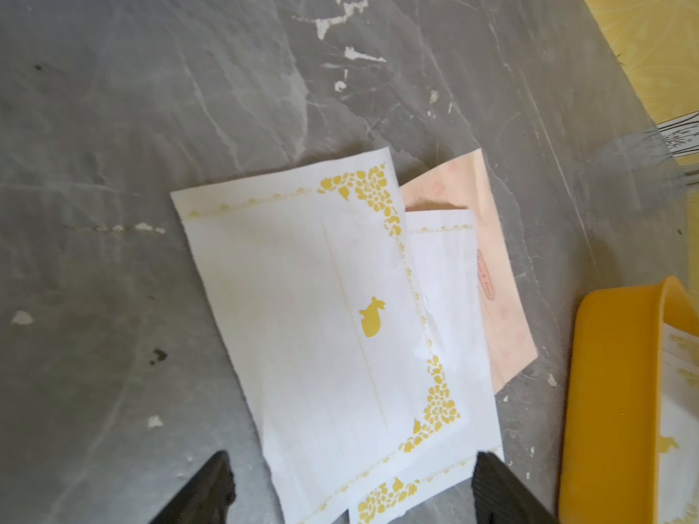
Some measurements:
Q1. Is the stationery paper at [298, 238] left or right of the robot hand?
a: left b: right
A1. a: left

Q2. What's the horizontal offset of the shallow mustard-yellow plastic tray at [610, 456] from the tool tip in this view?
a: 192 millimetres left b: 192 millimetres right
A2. b: 192 millimetres right

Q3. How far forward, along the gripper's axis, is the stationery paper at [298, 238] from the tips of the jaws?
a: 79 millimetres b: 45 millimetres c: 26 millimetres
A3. a: 79 millimetres

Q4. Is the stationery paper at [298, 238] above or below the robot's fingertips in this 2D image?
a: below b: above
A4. b: above

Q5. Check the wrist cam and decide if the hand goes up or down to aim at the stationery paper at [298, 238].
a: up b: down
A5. a: up

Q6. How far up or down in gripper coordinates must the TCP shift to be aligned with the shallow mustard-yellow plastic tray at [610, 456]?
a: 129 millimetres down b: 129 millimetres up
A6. a: 129 millimetres down

